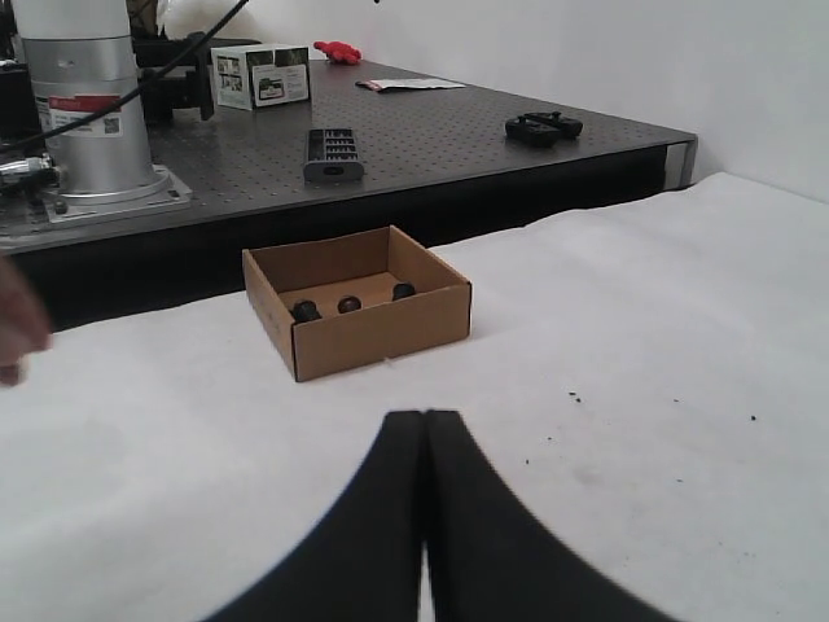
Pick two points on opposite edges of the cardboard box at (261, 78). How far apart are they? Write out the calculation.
Actual span ≈ 10.2 cm
Edges: (259, 46), (263, 106)
Span in pixels = sqrt((263 - 259)^2 + (106 - 46)^2) = 60 px
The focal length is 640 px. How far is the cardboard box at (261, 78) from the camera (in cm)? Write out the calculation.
Depth = focal length * actual span / span in pixels = 640 * 10.2 / 60 = 108.8 cm
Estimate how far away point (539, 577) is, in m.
0.067
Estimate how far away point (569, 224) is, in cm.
77.0
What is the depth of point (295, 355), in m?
0.457
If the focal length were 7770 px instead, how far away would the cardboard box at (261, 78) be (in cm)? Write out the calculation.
Depth = focal length * actual span / span in pixels = 7770 * 10.2 / 60 = 1320.9 cm
